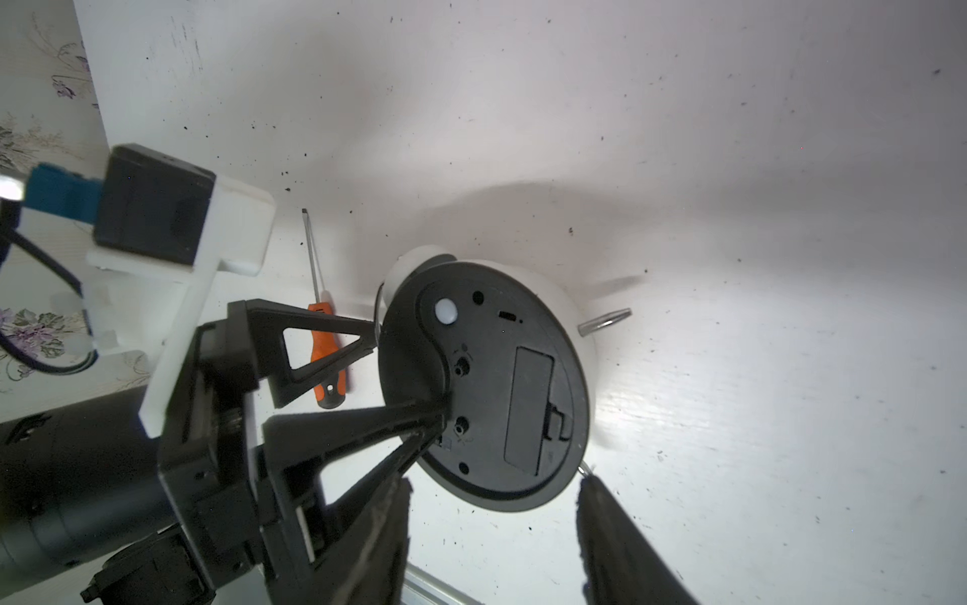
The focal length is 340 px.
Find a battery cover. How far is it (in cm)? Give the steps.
Position in the image: (527, 412)
Endpoints: (519, 469), (536, 351)
Apparent size = √((536 - 519)² + (469 - 351)²) = 119 px
Actual size ≈ 5.4 cm
Distance from the camera = focal length · actual size / apparent size = 340 · 5.4 / 119 = 15.4 cm
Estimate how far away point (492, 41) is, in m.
0.182
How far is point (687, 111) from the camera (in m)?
0.147
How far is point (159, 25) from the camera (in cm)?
34.8
